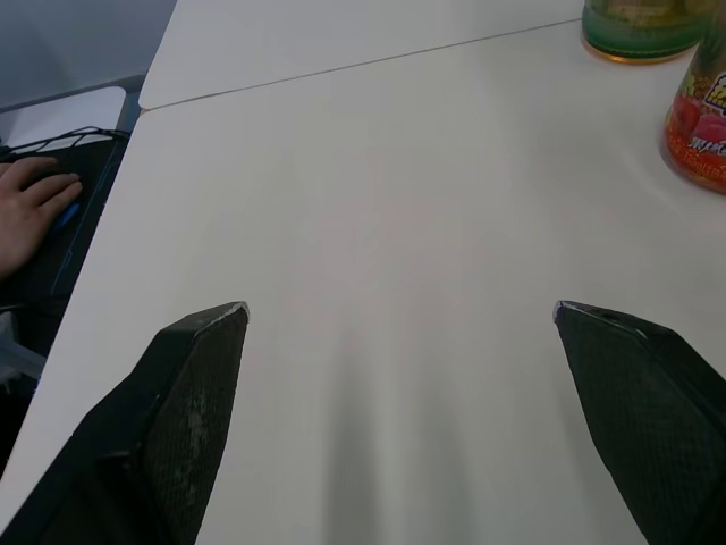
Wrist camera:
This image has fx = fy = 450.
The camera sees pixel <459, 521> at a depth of 14.5 centimeters.
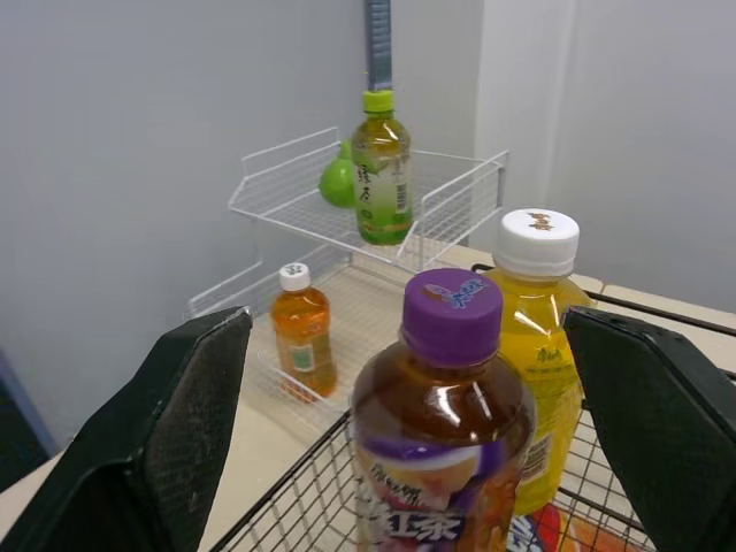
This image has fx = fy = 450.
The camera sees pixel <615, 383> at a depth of 8.1 centimeters.
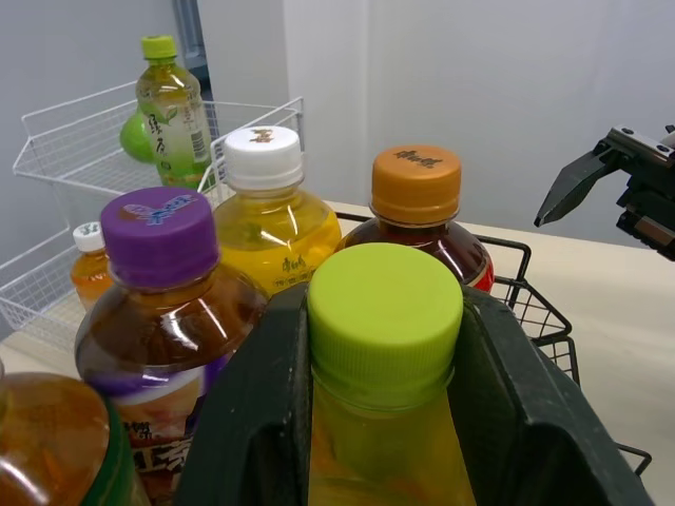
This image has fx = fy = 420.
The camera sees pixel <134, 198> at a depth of 12.8 centimeters.
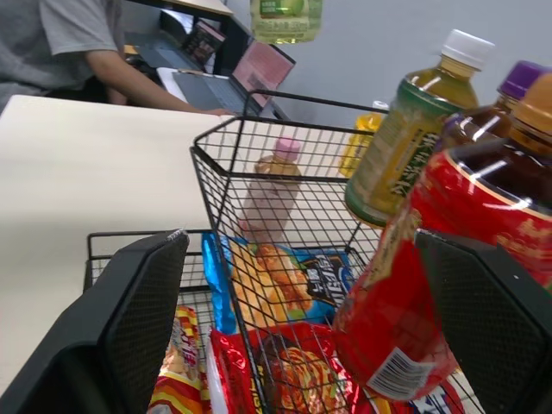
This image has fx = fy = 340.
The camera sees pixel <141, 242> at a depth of 8.3 centimeters.
